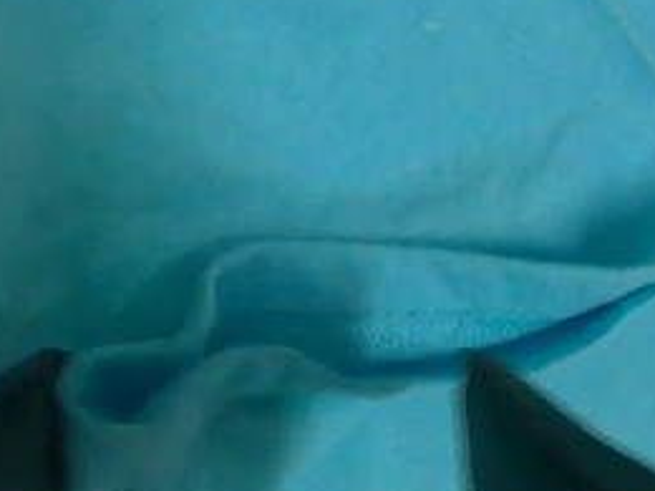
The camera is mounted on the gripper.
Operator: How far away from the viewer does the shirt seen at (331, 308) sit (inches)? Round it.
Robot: 7 in
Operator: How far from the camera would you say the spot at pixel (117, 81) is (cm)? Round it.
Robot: 16 cm
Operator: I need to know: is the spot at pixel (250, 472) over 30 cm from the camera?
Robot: no
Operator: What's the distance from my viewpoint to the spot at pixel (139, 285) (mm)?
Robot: 166 mm
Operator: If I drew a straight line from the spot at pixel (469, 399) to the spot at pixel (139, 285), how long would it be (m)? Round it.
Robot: 0.06 m
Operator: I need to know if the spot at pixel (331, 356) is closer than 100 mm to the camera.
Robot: no
